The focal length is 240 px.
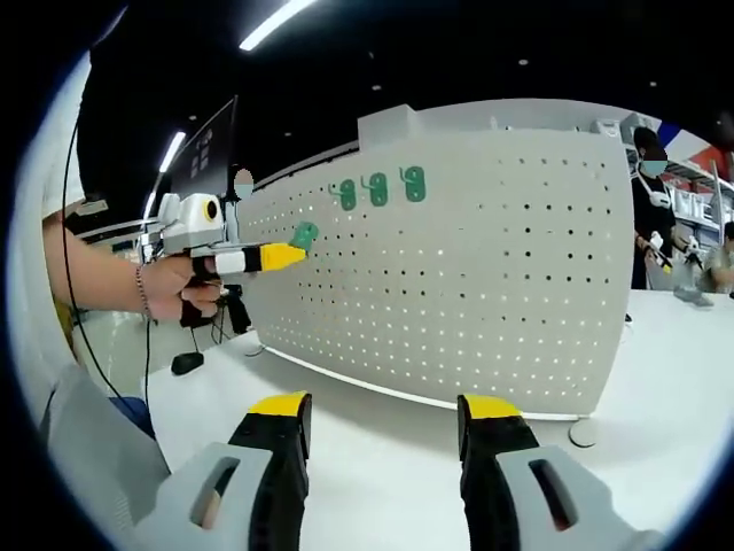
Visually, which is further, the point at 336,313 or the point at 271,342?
the point at 271,342

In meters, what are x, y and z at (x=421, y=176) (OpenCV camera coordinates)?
(0.050, -0.128, 0.271)

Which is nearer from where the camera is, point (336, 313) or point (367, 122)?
point (336, 313)

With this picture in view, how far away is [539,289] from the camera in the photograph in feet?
0.76

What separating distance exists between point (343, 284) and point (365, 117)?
3.13 metres

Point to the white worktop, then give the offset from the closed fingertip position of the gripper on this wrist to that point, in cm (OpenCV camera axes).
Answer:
[379, 460], offset (-1.2, 16.4, 11.1)

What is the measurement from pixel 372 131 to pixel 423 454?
320.2cm

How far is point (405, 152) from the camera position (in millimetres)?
272

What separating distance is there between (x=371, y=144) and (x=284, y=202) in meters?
2.79

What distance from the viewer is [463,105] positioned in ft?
7.06

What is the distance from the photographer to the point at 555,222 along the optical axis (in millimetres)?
206

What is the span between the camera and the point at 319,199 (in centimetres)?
35.7

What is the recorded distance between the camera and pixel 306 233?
0.813 ft

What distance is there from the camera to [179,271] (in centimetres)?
20.1

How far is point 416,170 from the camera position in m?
0.27

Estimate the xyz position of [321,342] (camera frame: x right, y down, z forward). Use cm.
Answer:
(-10.8, 11.2, 43.1)

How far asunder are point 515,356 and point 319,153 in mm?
4276
